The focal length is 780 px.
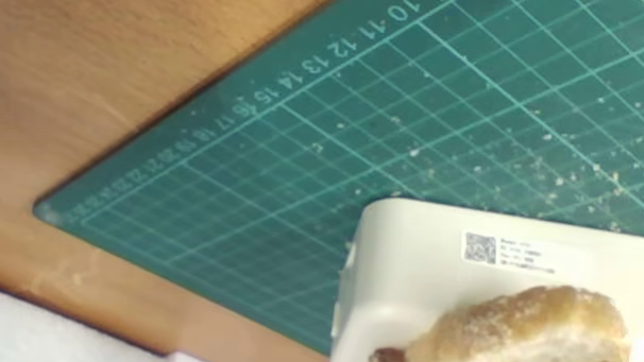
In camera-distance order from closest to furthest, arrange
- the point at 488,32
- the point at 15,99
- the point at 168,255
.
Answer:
the point at 488,32 < the point at 15,99 < the point at 168,255

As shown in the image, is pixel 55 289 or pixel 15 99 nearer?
pixel 15 99

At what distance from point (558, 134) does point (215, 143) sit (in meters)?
0.15

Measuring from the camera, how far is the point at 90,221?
1.501 feet

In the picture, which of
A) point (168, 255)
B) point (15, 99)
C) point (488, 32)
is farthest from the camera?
point (168, 255)

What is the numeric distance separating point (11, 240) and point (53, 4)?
237mm

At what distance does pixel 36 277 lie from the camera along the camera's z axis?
54.6 centimetres

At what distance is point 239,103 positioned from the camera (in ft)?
1.14

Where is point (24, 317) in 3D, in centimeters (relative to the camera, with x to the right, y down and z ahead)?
(-22.1, 10.2, 56.4)

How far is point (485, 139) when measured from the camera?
0.35 metres

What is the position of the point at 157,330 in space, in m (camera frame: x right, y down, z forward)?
(-0.128, 0.117, 0.600)

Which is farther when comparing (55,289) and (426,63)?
(55,289)

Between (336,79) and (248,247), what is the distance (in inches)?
6.44

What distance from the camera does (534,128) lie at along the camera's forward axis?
0.34 m

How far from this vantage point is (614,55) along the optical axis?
297 mm

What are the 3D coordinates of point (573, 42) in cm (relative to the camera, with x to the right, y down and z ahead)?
(8.9, -4.9, 29.5)

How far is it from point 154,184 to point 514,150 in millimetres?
183

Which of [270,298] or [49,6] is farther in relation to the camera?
[270,298]

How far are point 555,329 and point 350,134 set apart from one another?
0.12 metres

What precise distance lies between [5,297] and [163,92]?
289 millimetres

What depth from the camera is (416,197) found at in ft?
1.28

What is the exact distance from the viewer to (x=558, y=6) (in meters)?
0.28

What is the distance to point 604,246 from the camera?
15.35 inches
